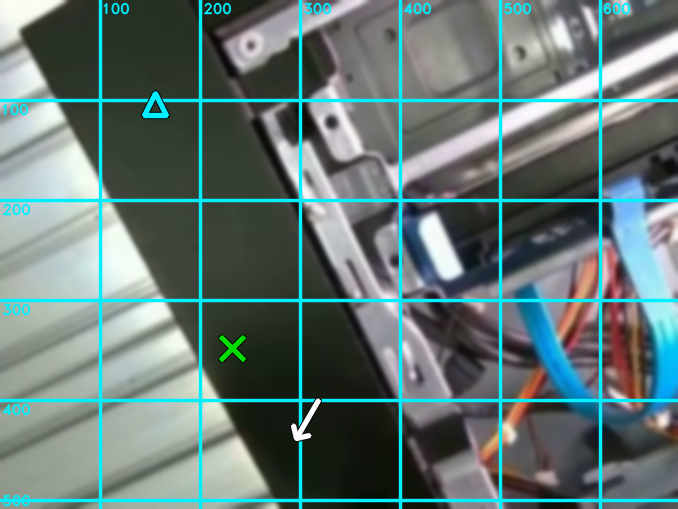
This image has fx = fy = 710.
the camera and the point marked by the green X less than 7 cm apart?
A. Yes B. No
B.
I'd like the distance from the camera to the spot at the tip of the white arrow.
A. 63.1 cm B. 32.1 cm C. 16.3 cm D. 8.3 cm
C.
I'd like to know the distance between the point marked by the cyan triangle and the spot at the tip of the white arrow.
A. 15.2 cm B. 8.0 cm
B.
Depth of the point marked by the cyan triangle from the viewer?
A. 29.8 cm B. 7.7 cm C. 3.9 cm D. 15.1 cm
D.
